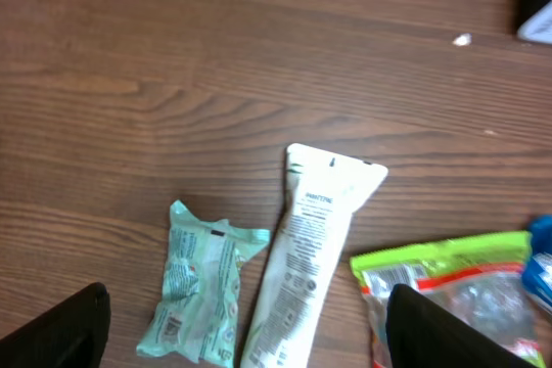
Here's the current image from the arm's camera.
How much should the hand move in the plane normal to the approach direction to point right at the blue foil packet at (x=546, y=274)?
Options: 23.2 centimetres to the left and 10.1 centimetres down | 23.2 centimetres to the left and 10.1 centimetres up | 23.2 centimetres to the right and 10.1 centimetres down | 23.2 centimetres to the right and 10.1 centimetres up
23.2 centimetres to the right and 10.1 centimetres down
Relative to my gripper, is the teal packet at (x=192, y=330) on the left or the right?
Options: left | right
left
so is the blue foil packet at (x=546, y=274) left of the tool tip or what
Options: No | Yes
No
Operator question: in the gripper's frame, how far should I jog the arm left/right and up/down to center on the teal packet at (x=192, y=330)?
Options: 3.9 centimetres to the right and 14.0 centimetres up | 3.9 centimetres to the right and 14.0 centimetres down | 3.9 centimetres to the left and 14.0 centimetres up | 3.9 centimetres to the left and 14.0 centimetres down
3.9 centimetres to the left and 14.0 centimetres down
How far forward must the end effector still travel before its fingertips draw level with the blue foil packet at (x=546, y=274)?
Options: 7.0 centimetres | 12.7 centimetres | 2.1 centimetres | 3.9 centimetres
12.7 centimetres
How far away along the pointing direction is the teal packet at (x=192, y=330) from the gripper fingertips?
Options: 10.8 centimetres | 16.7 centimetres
10.8 centimetres
